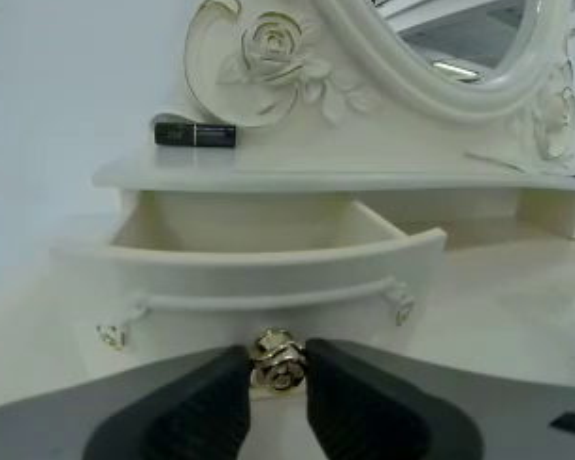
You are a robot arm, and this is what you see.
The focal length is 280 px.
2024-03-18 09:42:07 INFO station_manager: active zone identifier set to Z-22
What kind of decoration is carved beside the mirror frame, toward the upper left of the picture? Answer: It is a raised rose with leaves and scrollwork, accented with gold-coloured lines.
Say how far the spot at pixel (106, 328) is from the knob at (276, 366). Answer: Approx. 2.8 inches
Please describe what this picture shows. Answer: A dark gripper is positioned at a rose-shaped metallic knob on an open drawer of an ornate white dressing table with a mirror and a small black object on its ledge.
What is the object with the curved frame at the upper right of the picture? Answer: It is a mirror in a white frame.
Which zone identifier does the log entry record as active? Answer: The log entry records the active zone identifier as Z-22.
